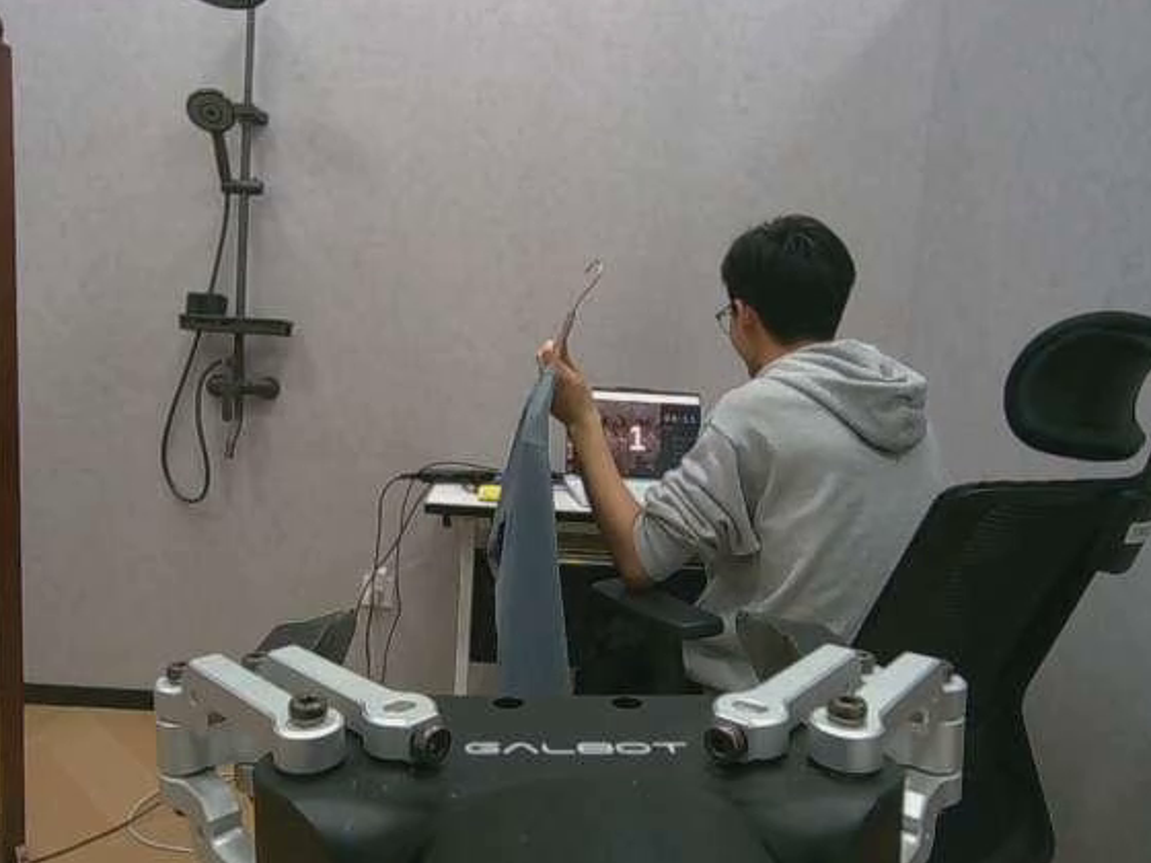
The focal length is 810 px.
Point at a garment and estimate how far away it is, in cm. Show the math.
Position in the image: (808, 481)
Edges: (689, 670), (876, 351)
Size in the image = √((876 − 689)² + (670 − 351)²) = 370 px
Physical size ≈ 53.6 cm
Depth = focal length × physical size / size in the image = 810 × 53.6 / 370 = 117.3 cm
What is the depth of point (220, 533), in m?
2.25
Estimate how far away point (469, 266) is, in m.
2.18
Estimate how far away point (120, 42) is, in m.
2.12
